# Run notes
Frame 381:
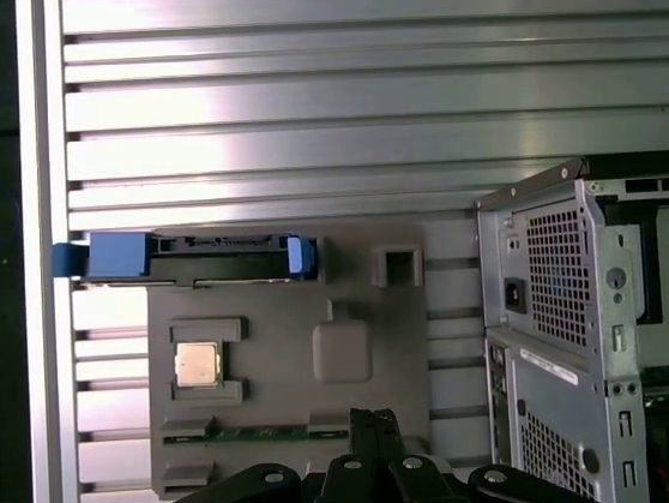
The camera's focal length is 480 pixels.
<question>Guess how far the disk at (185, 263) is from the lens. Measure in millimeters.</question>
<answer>224 mm.</answer>
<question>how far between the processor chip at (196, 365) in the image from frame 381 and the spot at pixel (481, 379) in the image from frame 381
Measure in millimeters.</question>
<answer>223 mm.</answer>
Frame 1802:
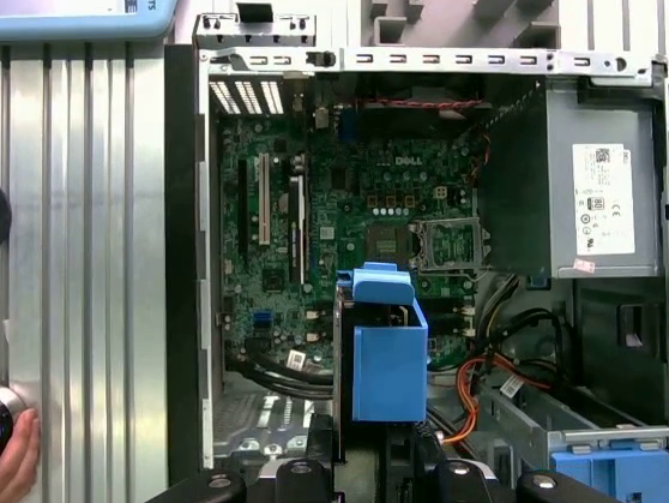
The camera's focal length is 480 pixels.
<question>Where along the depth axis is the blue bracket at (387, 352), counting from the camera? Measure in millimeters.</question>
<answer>125 mm.</answer>
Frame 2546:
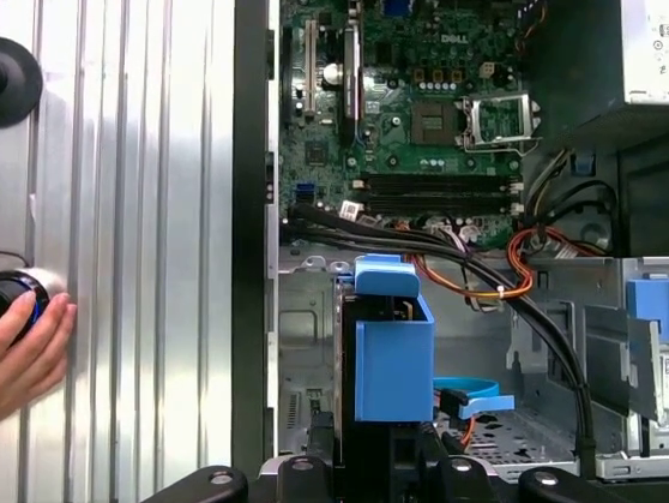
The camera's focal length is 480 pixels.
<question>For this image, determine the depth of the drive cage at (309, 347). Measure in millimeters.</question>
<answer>448 mm.</answer>
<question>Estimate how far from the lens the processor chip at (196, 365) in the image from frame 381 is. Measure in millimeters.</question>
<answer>357 mm.</answer>
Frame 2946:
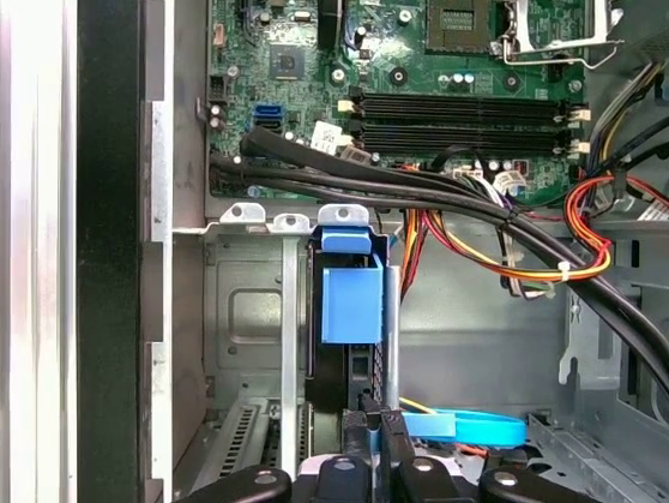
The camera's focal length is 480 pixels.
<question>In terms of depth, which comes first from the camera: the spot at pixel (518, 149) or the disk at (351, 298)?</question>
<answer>The disk at (351, 298).</answer>
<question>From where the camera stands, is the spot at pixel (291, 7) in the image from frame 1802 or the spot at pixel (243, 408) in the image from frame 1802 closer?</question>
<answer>The spot at pixel (243, 408) in the image from frame 1802.</answer>
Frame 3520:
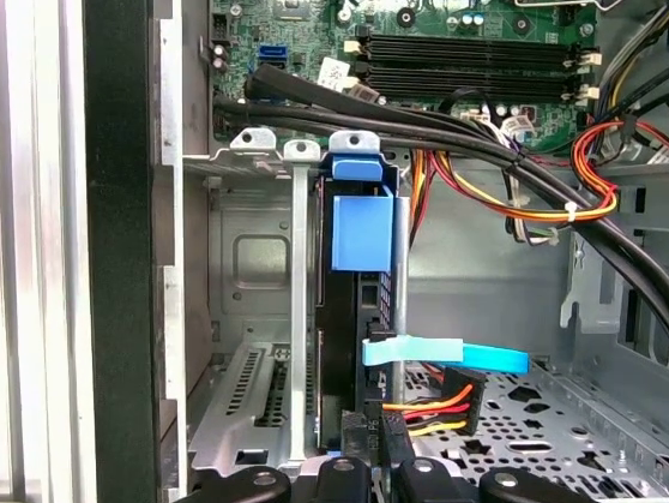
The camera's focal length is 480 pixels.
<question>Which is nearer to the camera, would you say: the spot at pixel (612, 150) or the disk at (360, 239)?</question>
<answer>The disk at (360, 239).</answer>
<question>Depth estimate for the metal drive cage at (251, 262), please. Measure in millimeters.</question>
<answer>318 mm.</answer>
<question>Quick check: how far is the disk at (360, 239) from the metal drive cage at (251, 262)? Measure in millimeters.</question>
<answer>168 mm.</answer>
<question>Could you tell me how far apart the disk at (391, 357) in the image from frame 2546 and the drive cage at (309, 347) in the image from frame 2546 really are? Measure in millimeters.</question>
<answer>340 mm.</answer>
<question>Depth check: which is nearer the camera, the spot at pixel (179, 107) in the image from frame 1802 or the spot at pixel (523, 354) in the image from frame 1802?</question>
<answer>The spot at pixel (179, 107) in the image from frame 1802.</answer>
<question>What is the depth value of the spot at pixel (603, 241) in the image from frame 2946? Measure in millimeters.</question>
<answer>254 mm.</answer>
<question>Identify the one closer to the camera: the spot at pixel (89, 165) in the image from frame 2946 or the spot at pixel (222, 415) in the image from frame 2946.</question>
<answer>The spot at pixel (89, 165) in the image from frame 2946.</answer>
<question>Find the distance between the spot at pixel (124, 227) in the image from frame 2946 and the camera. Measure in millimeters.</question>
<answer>144 mm.</answer>
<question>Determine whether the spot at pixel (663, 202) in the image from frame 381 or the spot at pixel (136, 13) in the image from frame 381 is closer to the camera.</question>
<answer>The spot at pixel (663, 202) in the image from frame 381.</answer>
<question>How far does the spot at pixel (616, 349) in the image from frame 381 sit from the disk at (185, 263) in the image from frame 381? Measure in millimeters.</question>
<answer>200 mm.</answer>
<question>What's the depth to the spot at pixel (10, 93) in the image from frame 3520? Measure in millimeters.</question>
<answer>302 mm.</answer>
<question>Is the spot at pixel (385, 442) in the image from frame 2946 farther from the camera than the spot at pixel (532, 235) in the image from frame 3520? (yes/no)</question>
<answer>No.</answer>
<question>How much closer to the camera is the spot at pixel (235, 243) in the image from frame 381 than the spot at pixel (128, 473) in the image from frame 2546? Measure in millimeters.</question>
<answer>214 mm.</answer>
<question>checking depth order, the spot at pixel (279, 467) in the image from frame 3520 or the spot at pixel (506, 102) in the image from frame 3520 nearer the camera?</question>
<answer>The spot at pixel (279, 467) in the image from frame 3520.</answer>
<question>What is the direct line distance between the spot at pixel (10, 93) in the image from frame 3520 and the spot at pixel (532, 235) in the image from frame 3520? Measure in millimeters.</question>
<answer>341 mm.</answer>
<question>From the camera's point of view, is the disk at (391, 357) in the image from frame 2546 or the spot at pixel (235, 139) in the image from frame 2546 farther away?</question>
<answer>The spot at pixel (235, 139) in the image from frame 2546.</answer>
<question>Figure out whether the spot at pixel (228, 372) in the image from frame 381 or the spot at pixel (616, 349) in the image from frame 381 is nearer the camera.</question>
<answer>The spot at pixel (616, 349) in the image from frame 381.</answer>
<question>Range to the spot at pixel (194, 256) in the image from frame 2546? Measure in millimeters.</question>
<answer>446 mm.</answer>
